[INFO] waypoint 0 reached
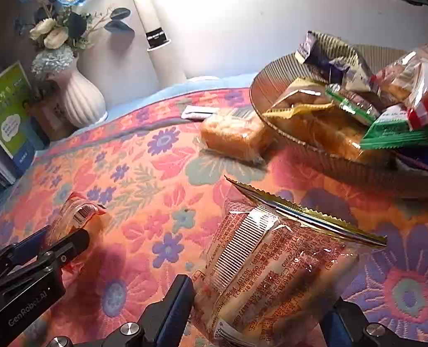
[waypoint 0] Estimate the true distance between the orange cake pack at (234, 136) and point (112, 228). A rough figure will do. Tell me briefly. My estimate is 165 millimeters.
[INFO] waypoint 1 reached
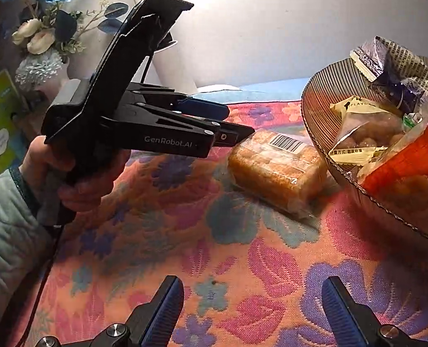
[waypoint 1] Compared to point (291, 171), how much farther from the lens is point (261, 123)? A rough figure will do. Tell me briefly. 103 millimeters.
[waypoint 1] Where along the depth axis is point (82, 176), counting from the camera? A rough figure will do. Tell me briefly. Around 195 millimeters.
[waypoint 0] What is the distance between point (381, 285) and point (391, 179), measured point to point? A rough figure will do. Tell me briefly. Roughly 76 millimeters.
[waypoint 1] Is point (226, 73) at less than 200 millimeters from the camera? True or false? False
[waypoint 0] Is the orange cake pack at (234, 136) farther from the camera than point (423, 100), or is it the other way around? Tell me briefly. The orange cake pack at (234, 136), it's more distant.
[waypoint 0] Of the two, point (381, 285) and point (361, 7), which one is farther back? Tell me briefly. Point (361, 7) is the farther one.
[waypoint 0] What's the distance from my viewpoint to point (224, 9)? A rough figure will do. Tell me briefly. 401 millimeters from the camera.
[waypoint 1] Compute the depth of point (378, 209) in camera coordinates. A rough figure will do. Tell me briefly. Around 97 millimeters.
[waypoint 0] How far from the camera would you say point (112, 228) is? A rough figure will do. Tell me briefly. That's 264 millimeters.
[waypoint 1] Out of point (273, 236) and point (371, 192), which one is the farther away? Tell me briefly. It would be point (273, 236).
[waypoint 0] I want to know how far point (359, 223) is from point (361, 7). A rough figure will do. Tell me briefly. Estimated: 410 millimeters.
